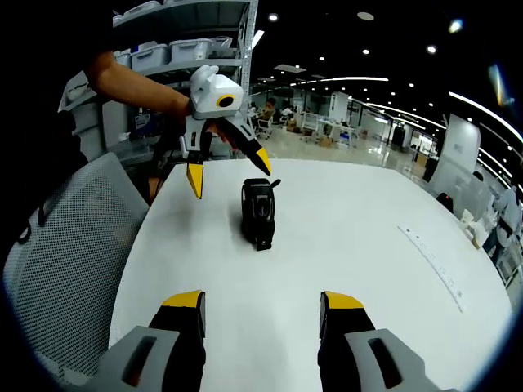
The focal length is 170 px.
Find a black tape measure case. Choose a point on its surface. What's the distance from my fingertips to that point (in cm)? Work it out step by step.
Where the fingertips would meet: pixel (269, 287), depth ≈ 12.5 cm
Black tape measure case: pixel (257, 189), depth ≈ 25.8 cm
Forward = object depth - fingertip depth = 25.8 - 12.5 = 13.3 cm
Right of the fingertips ≈ -1.5 cm
Down from the fingertips ≈ -9.0 cm
Total distance = √(forward² + right² + down²) = √(13.3² + (-1.5)² + (-9.0)²) = 16.1 cm
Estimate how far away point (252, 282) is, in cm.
21.7
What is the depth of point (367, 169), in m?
0.71
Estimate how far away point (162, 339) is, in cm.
4.6
